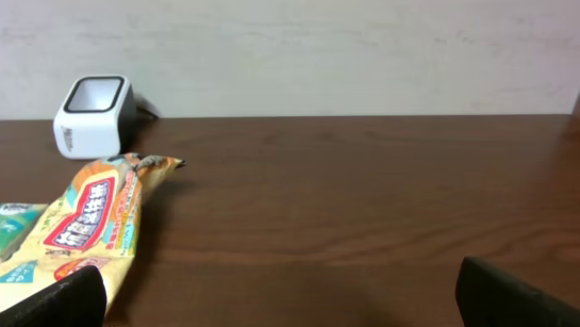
Operator: Pixel 347,70 closer than pixel 174,214?
Robot: No
Operator: Checking: how far is pixel 49,48 from pixel 436,10?
Robot: 611 mm
Operator: If you measured from the camera, would pixel 333,319 or pixel 255,18 be closer?
Robot: Pixel 333,319
Operator: Between pixel 63,10 and pixel 174,214, what's the distance?
Robot: 384 mm
Operator: Guess how far pixel 436,10 is from the lens.
Robot: 538 mm
Operator: What's the distance to pixel 63,10 from the camera position?
Robot: 506 mm
